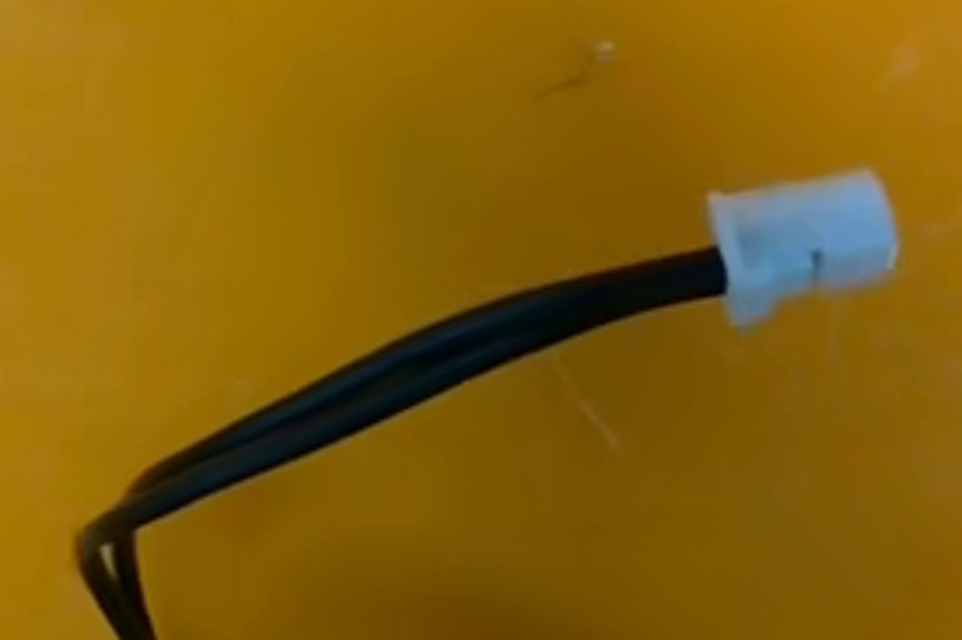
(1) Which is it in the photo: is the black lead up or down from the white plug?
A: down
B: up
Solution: A: down
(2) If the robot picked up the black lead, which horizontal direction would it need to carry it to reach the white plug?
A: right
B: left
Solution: A: right
